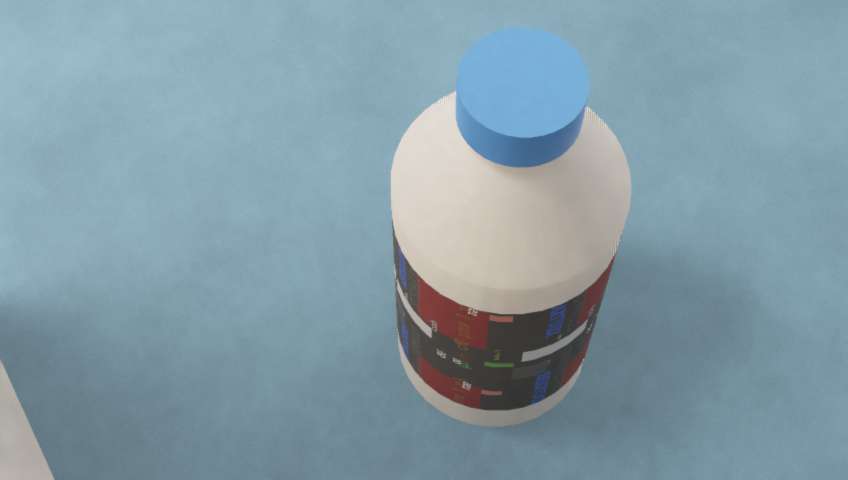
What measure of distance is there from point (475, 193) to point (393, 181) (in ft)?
0.10

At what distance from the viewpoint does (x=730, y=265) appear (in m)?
0.42

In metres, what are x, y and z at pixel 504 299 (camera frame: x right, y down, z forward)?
(0.020, 0.015, 0.313)

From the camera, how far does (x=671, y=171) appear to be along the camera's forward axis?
17.38 inches

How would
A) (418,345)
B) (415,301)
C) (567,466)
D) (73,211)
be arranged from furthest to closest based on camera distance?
(73,211), (567,466), (418,345), (415,301)

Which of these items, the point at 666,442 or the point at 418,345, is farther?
the point at 666,442

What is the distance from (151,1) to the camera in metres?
0.48

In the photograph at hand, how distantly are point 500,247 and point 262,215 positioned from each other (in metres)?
0.15

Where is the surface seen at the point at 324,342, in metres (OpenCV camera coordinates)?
(-0.033, 0.034, 0.412)

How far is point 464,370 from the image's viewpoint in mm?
360

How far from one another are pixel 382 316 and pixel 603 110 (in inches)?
4.46

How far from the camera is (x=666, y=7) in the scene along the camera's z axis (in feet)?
1.56

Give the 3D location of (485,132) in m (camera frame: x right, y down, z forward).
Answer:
(0.014, -0.024, 0.278)

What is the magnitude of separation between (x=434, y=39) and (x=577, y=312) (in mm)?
167

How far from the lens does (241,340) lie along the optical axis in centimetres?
41.2

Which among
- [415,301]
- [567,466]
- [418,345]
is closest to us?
[415,301]

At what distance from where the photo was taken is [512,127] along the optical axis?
0.28 m

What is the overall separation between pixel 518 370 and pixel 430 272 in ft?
0.18

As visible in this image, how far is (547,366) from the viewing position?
36.0 centimetres

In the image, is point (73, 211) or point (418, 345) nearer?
point (418, 345)

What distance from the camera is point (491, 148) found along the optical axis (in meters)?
0.28

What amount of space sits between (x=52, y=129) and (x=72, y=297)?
0.07 meters
